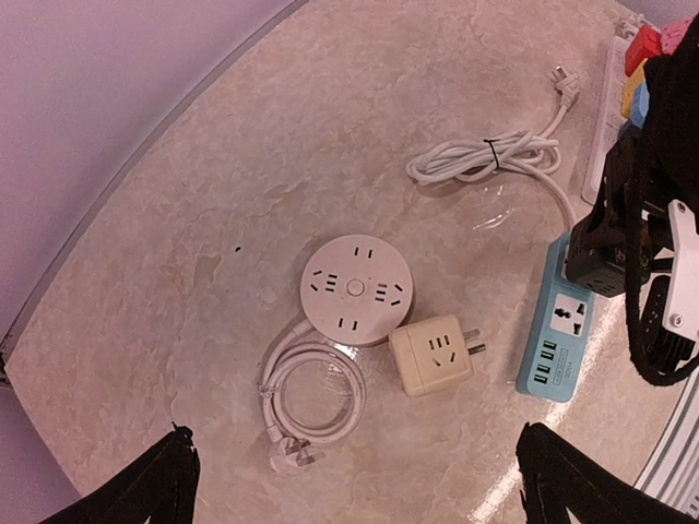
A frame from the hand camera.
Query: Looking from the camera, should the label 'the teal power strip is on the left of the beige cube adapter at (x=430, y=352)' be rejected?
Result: yes
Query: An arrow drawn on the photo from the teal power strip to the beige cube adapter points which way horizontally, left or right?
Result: left
